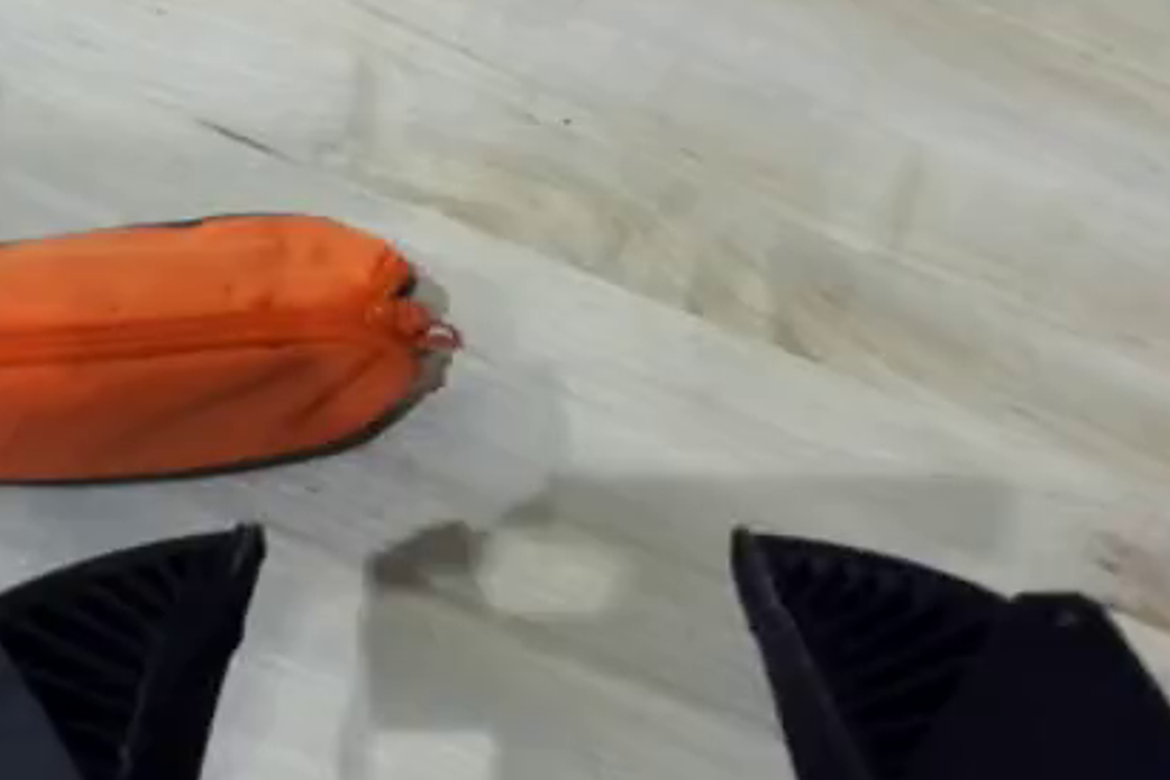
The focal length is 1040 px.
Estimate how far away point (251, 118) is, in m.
0.402
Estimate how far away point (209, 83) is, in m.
0.403
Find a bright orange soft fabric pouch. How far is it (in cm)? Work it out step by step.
Pixel: (212, 345)
Edges: (55, 241), (81, 479)
Size in pixels = √((81 - 55)² + (479 - 241)²) = 239 px
Actual size ≈ 7.7 cm
Depth = focal length · actual size / size in pixels = 1040 · 7.7 / 239 = 33.5 cm
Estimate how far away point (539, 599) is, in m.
0.390
